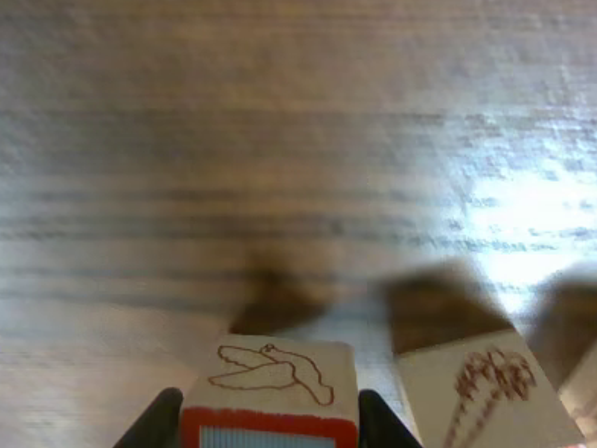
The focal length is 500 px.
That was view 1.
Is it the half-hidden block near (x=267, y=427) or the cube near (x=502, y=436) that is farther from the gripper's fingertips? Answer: cube
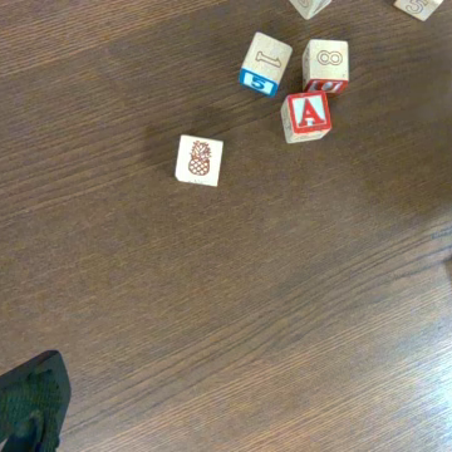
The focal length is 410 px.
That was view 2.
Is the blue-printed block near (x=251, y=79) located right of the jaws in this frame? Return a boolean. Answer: False
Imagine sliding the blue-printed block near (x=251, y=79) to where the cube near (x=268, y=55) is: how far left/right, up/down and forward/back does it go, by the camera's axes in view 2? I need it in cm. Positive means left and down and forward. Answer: -1.3, -1.4, -1.1
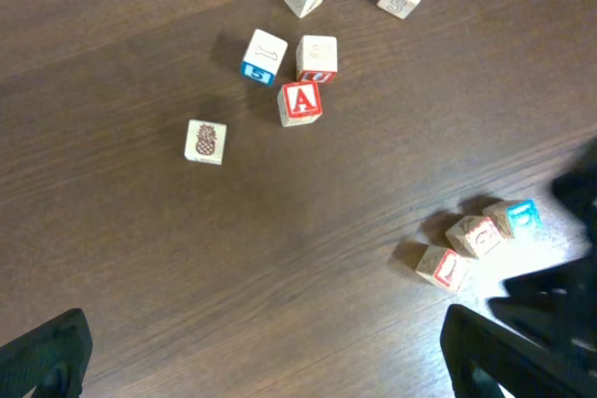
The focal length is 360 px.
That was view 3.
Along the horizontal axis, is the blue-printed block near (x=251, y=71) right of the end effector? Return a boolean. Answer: False
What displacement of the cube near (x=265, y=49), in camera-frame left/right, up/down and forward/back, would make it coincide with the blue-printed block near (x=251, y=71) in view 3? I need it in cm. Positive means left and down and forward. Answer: 1.3, 1.4, 1.2
